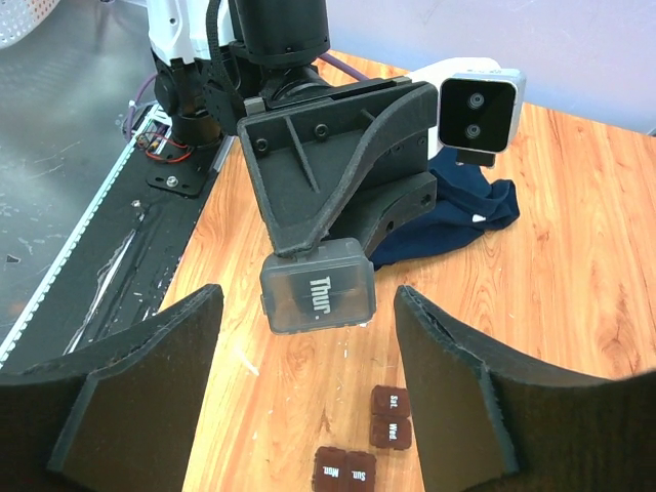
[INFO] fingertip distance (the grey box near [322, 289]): 11 mm
